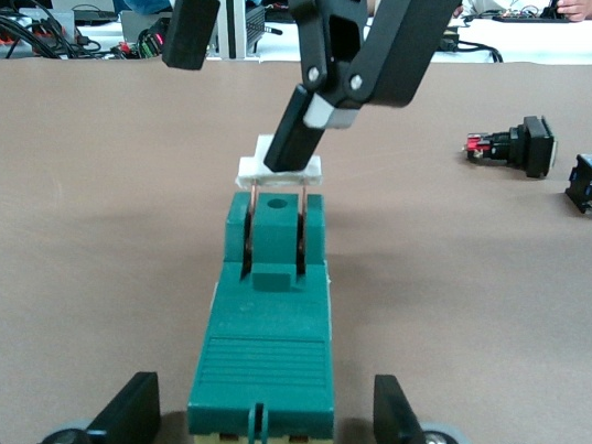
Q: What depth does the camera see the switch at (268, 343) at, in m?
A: 0.139 metres
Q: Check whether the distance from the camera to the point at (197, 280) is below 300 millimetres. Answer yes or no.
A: yes
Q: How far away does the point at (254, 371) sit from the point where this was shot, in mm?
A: 130 millimetres
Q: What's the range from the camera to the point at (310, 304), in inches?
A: 6.1 inches
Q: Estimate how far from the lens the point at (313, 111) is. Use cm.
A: 18.5 centimetres
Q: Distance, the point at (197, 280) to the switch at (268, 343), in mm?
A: 87 millimetres
